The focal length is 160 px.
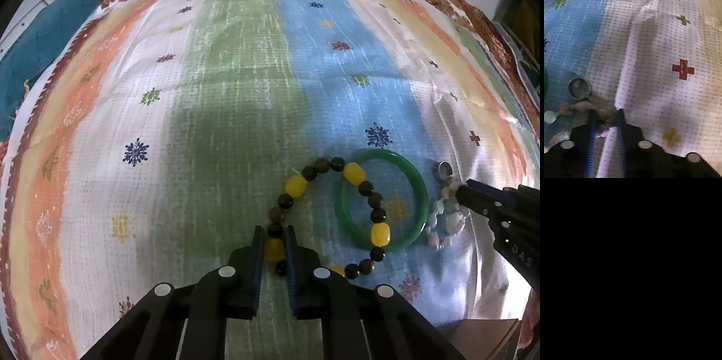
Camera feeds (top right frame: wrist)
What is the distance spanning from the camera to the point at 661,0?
159mm

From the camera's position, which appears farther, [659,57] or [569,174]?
[659,57]

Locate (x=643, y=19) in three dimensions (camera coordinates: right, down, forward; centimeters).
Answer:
(1.2, -6.9, 14.8)

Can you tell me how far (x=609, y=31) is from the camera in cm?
14.3

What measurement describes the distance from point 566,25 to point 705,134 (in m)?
0.17

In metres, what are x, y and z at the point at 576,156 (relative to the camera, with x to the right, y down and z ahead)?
(-0.027, 0.034, 0.070)

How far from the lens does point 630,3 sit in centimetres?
15.4

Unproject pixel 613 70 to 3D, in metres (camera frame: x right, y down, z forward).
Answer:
(-0.016, -0.016, 0.132)

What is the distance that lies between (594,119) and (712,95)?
0.10 m

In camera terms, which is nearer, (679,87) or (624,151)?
(624,151)

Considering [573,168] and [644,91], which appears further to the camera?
[644,91]

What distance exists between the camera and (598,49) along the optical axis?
137mm

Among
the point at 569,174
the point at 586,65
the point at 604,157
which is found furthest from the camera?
the point at 586,65

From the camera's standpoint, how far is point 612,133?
118 millimetres

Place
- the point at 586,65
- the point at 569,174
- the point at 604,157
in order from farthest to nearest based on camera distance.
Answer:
the point at 586,65
the point at 604,157
the point at 569,174

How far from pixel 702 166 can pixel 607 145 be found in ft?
0.24

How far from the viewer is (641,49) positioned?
0.14 meters

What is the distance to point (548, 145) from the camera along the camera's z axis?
0.364ft

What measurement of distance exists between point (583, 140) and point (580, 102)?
0.05 meters

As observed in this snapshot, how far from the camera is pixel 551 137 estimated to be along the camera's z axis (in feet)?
0.37

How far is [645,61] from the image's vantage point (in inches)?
5.34

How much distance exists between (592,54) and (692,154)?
112 mm

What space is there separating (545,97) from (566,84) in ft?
0.07
